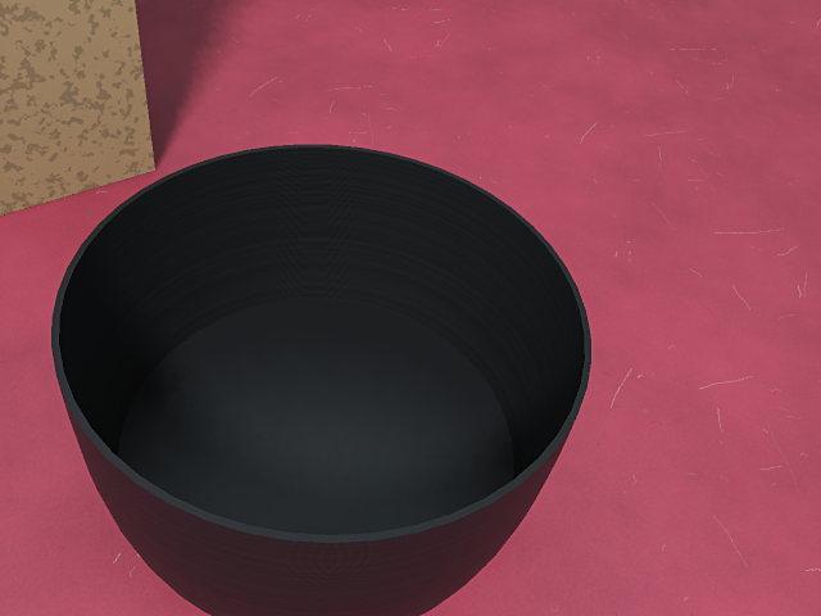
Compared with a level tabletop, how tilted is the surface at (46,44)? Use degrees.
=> about 90 deg
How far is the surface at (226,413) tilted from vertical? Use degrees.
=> about 90 deg
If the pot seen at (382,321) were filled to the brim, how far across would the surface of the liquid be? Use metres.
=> about 0.136 meters
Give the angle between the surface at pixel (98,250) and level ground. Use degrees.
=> about 90 deg
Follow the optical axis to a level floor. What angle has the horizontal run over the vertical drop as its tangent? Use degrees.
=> about 44 deg
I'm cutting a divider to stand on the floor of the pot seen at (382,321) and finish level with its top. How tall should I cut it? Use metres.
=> about 0.064 meters
